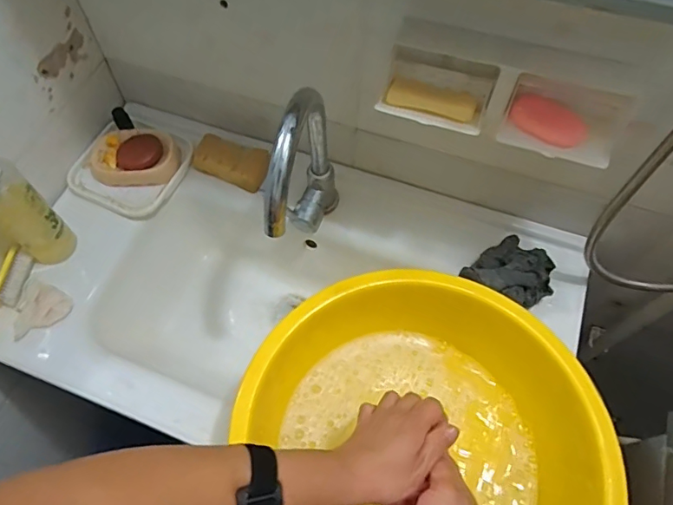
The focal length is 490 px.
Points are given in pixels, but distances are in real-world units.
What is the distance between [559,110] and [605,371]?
2.288 feet

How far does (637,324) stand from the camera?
0.81m

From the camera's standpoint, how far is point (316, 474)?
38.4 centimetres

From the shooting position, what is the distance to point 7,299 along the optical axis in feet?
2.19

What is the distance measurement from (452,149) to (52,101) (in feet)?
1.94

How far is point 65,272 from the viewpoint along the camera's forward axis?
0.71 meters

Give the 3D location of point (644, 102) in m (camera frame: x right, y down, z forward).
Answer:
(0.313, -0.152, 0.512)

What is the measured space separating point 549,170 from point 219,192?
50.3 cm

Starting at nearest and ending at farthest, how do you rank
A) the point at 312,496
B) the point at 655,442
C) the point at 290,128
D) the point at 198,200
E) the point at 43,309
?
1. the point at 312,496
2. the point at 290,128
3. the point at 655,442
4. the point at 43,309
5. the point at 198,200

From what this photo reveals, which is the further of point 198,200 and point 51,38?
point 198,200

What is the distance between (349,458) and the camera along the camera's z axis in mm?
401

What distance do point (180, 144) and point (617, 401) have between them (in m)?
1.01

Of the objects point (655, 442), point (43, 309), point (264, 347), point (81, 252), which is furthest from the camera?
point (81, 252)

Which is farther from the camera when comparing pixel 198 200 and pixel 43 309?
pixel 198 200

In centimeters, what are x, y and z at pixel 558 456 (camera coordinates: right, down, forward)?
(23.4, 21.5, 52.5)

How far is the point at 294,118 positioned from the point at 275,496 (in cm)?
32.6

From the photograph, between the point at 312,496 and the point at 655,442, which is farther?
the point at 655,442

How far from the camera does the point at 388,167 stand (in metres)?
0.76

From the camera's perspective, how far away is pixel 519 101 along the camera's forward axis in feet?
1.80

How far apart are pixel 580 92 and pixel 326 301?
1.152ft

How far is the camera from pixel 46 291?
677 millimetres

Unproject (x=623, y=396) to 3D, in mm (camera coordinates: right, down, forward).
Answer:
(594, 297, 1039)

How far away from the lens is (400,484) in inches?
15.99
